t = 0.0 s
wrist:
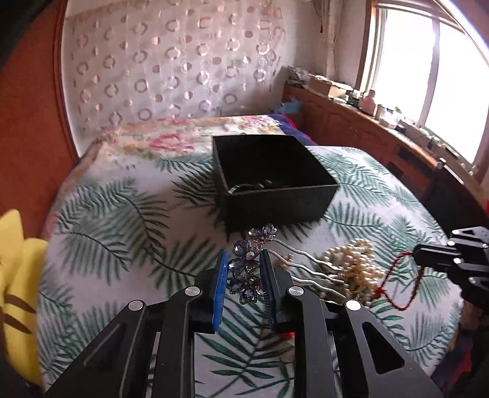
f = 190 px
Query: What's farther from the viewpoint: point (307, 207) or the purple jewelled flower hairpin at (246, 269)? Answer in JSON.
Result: {"estimate": "point (307, 207)"}
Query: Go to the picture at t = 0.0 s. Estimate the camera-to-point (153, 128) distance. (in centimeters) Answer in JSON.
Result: {"estimate_cm": 109.4}
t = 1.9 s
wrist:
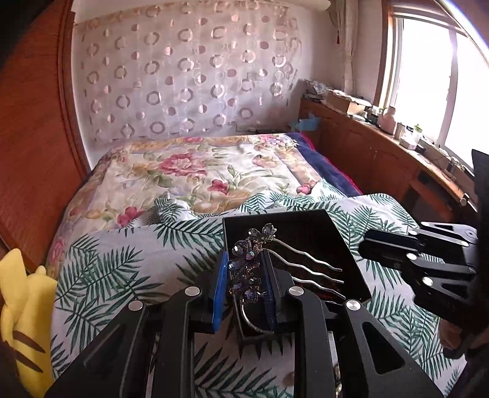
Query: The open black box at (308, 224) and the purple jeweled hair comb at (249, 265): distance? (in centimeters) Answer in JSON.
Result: {"estimate_cm": 12.6}
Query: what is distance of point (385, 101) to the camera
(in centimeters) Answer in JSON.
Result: {"estimate_cm": 125.5}
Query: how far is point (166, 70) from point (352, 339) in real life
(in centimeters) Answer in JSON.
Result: {"estimate_cm": 198.9}
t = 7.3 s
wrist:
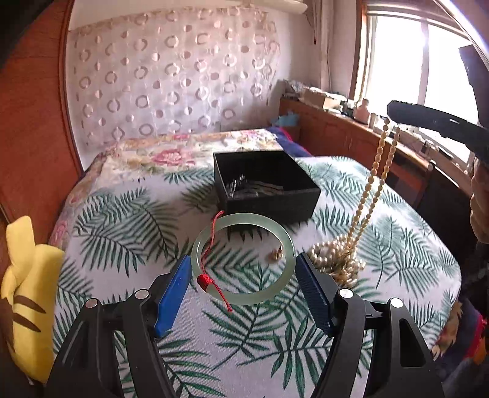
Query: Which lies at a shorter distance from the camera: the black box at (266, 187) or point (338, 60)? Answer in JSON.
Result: {"estimate": "black box at (266, 187)"}
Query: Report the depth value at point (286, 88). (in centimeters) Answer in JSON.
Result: {"estimate_cm": 191.4}
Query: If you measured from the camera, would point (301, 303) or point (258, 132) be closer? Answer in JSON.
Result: {"estimate": "point (301, 303)"}
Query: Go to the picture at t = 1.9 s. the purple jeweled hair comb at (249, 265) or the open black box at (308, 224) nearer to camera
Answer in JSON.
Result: {"estimate": "purple jeweled hair comb"}
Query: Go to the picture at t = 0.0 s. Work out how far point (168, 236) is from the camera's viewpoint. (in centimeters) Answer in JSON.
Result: {"estimate_cm": 19.1}
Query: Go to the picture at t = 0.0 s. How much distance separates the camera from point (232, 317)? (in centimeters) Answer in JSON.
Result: {"estimate_cm": 13.8}
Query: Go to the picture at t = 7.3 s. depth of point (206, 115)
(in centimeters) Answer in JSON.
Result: {"estimate_cm": 187.1}
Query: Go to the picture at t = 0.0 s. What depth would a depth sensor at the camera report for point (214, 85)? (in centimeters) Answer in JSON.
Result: {"estimate_cm": 165.7}
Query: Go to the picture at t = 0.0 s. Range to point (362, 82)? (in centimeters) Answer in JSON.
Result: {"estimate_cm": 130.7}
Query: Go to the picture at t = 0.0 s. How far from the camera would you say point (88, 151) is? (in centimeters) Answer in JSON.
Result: {"estimate_cm": 83.5}
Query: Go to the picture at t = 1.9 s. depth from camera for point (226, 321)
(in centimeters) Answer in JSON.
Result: {"estimate_cm": 16.9}
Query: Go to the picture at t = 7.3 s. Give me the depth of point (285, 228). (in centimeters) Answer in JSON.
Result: {"estimate_cm": 25.6}
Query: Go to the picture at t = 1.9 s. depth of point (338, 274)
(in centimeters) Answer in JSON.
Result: {"estimate_cm": 18.2}
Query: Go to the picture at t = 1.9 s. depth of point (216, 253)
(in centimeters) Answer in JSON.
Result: {"estimate_cm": 23.3}
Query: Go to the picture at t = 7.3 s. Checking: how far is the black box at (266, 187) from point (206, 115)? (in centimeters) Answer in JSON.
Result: {"estimate_cm": 193.0}
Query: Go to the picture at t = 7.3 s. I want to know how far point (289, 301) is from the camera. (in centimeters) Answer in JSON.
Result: {"estimate_cm": 17.5}
